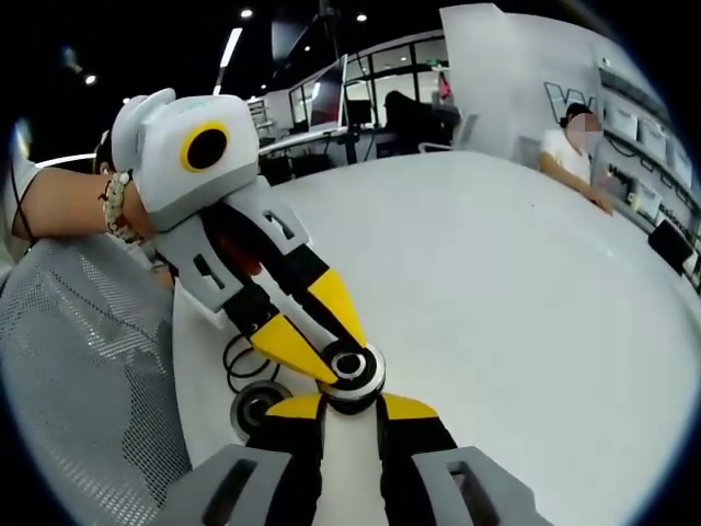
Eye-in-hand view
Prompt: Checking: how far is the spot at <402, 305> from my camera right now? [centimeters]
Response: 18

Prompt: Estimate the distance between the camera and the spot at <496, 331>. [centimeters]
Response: 15

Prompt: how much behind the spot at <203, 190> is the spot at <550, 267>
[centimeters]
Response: 9

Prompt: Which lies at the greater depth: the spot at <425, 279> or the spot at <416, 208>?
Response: spot at <416, 208>

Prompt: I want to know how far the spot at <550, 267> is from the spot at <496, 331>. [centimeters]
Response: 13

